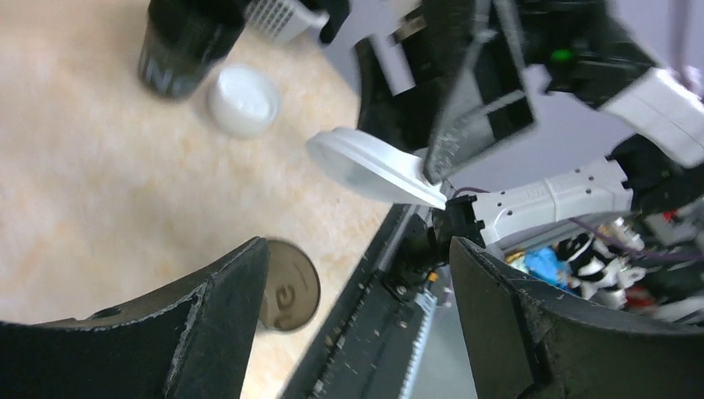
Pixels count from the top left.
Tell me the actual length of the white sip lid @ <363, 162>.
about 0.084 metres
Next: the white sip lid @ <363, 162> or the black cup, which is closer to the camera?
the white sip lid
